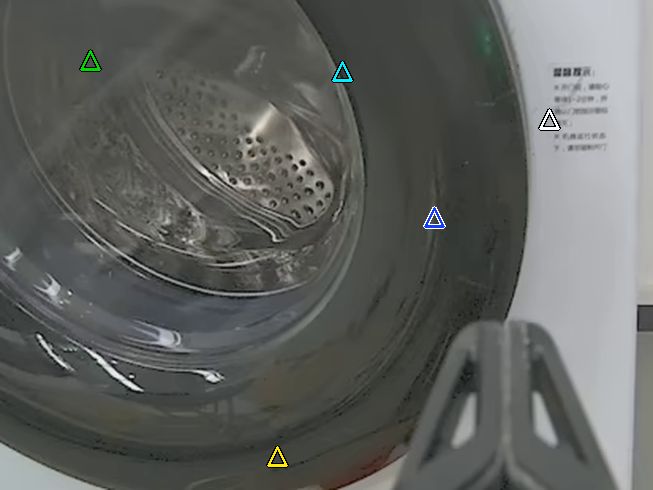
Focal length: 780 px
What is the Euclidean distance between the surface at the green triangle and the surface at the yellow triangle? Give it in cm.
28.6

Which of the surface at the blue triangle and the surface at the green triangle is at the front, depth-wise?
surface at the blue triangle

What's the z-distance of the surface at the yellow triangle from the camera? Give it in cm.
52.8

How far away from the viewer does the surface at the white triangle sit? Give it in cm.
41.8

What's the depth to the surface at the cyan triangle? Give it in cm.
42.8

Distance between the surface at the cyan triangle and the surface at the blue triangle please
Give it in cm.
9.0

